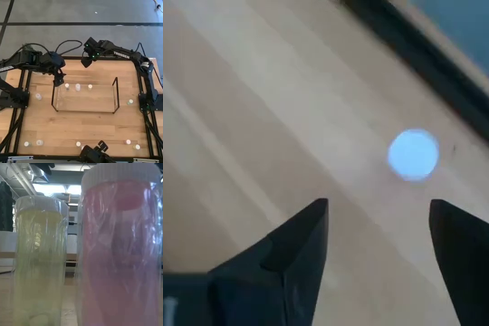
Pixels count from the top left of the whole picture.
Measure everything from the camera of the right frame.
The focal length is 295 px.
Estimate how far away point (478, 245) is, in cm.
7.3
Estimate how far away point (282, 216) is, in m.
0.230
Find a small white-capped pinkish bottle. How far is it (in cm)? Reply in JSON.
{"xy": [413, 154], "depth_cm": 16.3}
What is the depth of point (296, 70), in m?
0.236
